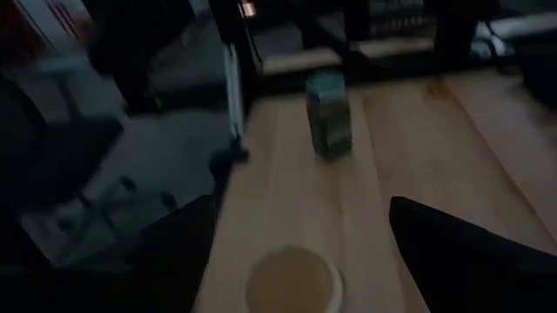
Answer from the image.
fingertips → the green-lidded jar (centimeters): 23.2
